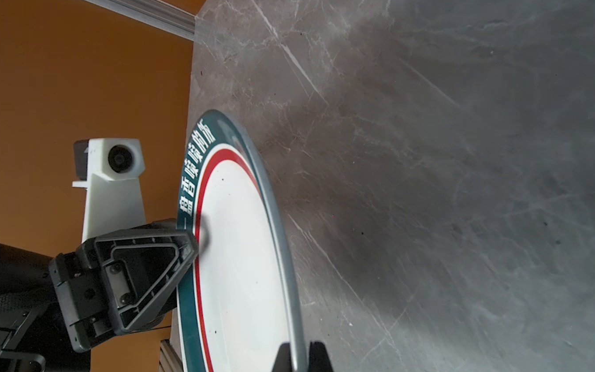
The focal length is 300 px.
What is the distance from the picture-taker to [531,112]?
0.15 metres

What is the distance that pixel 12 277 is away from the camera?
0.23 m

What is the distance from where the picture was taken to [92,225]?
8.80 inches

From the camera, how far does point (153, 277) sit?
0.21 meters

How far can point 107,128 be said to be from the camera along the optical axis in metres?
0.65

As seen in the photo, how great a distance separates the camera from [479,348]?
0.16m

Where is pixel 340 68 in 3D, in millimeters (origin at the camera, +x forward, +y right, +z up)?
(274, 40, 101)

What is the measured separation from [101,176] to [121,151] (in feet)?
0.09

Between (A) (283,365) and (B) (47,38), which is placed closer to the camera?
(A) (283,365)

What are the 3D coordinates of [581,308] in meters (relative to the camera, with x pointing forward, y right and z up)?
(0.128, 0.125, -0.051)

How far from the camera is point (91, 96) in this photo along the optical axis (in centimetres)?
63.8

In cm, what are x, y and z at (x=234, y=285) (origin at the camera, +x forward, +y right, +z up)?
(17.2, -3.7, -5.4)

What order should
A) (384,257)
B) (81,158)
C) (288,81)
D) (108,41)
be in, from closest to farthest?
(384,257)
(81,158)
(288,81)
(108,41)

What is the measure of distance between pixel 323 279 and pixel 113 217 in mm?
179

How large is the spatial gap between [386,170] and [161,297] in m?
0.18

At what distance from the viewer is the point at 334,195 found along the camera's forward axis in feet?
0.87

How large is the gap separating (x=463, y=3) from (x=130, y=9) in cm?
73.7

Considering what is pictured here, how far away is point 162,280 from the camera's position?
0.20m

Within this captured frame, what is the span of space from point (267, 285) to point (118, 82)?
70.0 cm

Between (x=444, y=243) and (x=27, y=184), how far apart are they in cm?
73.0

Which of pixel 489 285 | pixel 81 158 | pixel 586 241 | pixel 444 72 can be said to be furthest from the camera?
pixel 81 158

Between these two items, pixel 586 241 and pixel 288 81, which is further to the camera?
pixel 288 81

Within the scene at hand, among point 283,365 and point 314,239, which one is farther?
point 314,239
